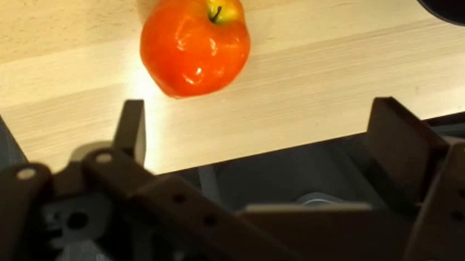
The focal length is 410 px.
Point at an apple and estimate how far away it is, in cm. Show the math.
Pixel: (195, 41)
Edges: (140, 50), (246, 27)
Span in pixels = sqrt((246 - 140)^2 + (50 - 27)^2) = 108 px
True span: about 7.1 cm
Depth = focal length * true span / span in pixels = 410 * 7.1 / 108 = 27.0 cm
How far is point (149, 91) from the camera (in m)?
0.361
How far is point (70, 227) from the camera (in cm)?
11.3
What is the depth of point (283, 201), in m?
1.254
